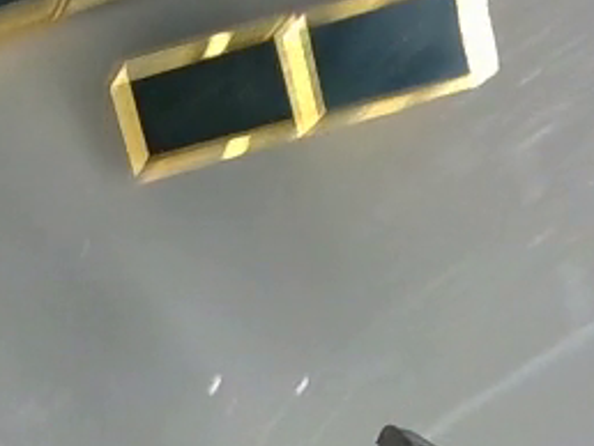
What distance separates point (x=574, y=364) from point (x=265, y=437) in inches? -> 3.0
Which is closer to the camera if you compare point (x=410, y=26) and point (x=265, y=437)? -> point (x=410, y=26)
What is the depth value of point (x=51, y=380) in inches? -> 8.3
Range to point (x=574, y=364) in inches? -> 8.9
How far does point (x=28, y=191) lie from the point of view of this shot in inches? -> 8.1
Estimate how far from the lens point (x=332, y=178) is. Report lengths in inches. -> 8.4
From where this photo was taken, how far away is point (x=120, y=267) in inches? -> 8.2
